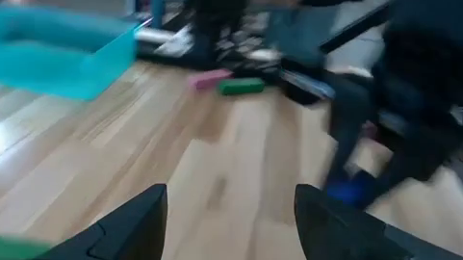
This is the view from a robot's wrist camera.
The pink block at 205,80 — how far ahead of the fingertips along the approach axis (cm)? Round it. Roughly 40 centimeters.
How far past the fingertips, in the pointing direction, is the green block at 233,86 (cm)? Round it. Approx. 39 centimeters.
In order to align with the pink block at 205,80, should the arm translate left or right? Left for the pink block at 205,80.
